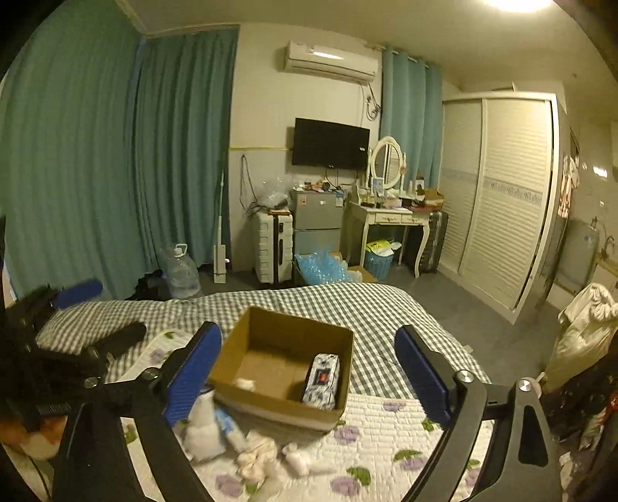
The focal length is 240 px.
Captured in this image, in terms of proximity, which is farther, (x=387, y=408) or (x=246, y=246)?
(x=246, y=246)

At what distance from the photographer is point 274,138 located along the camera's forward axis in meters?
1.86

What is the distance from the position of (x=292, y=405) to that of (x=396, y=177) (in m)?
2.38

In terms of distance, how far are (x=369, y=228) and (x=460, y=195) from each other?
1111 mm

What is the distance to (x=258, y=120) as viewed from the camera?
5.816ft

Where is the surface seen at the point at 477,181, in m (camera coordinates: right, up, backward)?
(1.668, 0.762, -1.821)

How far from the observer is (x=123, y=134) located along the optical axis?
1307 millimetres

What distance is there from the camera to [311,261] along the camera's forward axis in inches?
66.34

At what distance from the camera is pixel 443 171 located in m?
2.27

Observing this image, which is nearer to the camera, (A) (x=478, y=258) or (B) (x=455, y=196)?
(A) (x=478, y=258)

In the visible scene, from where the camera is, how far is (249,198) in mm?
2013

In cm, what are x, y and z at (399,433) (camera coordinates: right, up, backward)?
(16.5, -31.5, -32.2)

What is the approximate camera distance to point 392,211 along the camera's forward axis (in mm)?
1974

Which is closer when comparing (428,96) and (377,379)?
(377,379)

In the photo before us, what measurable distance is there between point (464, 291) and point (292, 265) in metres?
1.72

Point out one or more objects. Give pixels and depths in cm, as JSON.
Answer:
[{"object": "bed", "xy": [371, 309], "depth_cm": 64.8}]

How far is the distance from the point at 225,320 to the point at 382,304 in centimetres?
44.2

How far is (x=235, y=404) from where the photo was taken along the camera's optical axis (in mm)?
323
